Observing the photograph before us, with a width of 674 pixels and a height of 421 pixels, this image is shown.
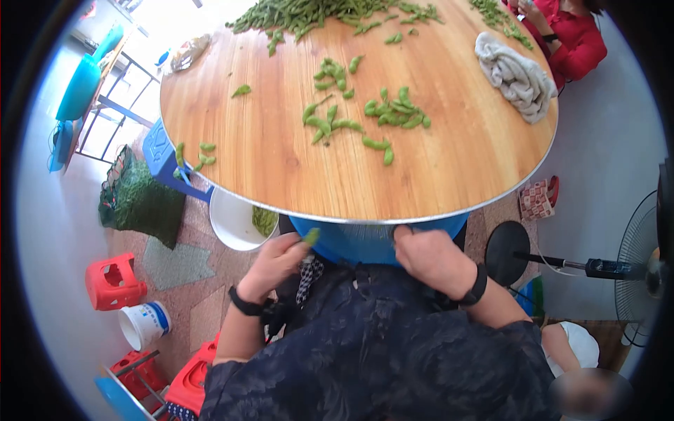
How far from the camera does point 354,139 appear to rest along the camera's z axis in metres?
0.30

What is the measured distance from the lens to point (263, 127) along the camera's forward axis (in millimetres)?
303

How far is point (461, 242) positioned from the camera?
102.2 cm

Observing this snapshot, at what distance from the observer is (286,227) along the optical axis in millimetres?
553

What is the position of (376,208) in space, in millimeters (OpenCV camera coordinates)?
(42, -6, 292)

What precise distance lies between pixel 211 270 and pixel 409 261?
1.19m

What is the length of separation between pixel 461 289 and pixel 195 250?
136.2 cm

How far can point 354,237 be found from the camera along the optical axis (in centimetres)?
55.9

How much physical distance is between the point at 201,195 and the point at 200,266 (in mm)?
466

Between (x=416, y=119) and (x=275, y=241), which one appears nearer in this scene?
(x=416, y=119)

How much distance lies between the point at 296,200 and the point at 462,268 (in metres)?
0.25

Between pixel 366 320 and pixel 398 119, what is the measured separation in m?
0.28

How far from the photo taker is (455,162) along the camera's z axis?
29.2 centimetres

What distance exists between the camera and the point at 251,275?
291mm

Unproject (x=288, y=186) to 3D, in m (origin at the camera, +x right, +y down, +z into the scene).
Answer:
(-0.080, -0.038, 0.297)

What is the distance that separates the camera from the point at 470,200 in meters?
0.29

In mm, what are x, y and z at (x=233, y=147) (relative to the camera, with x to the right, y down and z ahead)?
(-181, -105, 303)

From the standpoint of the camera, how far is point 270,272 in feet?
0.95

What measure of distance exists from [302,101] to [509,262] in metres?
1.25
